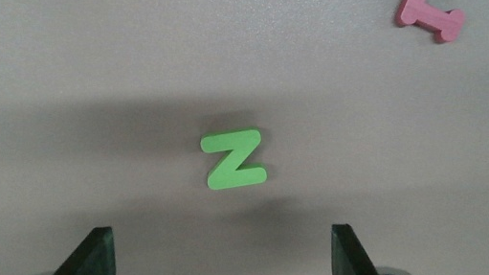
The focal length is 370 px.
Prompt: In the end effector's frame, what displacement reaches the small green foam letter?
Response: right: 0.007 m; up: 0.033 m; forward: 0.031 m

